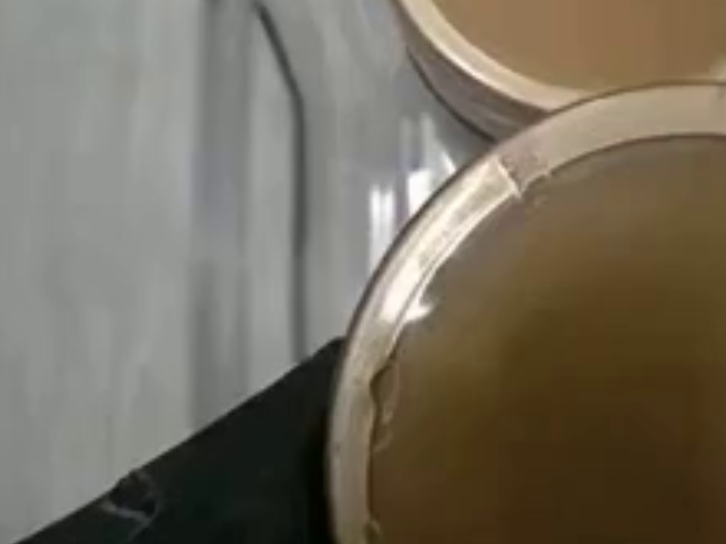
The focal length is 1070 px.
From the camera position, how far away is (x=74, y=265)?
0.261 metres

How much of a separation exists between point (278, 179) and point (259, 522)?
185mm

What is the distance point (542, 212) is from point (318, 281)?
171 mm

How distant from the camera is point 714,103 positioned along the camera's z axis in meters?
0.080

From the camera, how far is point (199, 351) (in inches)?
10.02

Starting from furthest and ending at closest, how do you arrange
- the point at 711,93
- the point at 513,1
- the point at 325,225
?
the point at 325,225 > the point at 513,1 > the point at 711,93

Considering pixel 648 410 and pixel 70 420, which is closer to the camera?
pixel 648 410

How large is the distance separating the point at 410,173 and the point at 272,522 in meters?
0.180

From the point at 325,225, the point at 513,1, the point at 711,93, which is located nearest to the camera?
the point at 711,93

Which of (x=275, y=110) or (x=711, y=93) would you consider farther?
(x=275, y=110)

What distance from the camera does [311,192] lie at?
0.834ft

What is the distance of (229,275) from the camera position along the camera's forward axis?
0.838 feet

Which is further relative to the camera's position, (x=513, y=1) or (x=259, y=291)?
(x=259, y=291)

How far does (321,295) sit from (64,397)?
0.060 metres

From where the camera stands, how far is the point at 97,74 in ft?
0.868

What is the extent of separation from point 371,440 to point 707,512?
2.6 centimetres

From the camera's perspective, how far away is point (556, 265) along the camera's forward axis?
8.2cm

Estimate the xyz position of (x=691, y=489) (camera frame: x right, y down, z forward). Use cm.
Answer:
(2.5, 1.7, 8.0)

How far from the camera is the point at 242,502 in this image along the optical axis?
2.97 inches

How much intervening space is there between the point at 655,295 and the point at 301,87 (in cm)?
18.5

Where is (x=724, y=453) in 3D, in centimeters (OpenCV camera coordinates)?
(2.8, 1.4, 8.0)

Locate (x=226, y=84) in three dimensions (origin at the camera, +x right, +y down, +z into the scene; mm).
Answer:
(-30, -44, 260)

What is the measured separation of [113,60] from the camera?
26.4 centimetres
